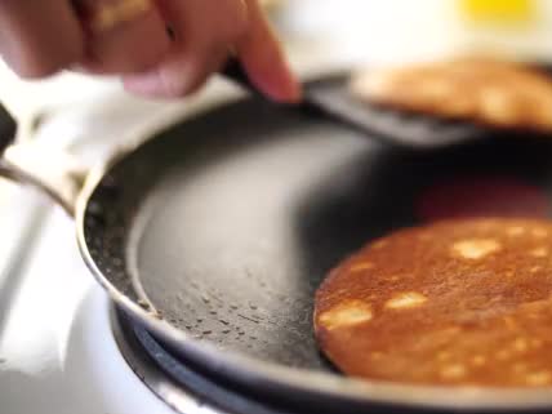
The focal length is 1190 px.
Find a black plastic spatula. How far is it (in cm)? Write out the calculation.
Location: (374, 115)
Edge pixels: (222, 71), (483, 136)
Span in the image = √((483 - 222)² + (136 - 71)²) = 269 px
Actual span ≈ 11.1 cm
Distance = focal length × actual span / span in the image = 1190 × 11.1 / 269 = 49.1 cm
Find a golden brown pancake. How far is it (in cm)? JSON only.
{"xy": [499, 307], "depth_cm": 38.0}
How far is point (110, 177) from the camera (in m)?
0.444
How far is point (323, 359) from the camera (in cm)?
36.9
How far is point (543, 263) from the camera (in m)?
0.406
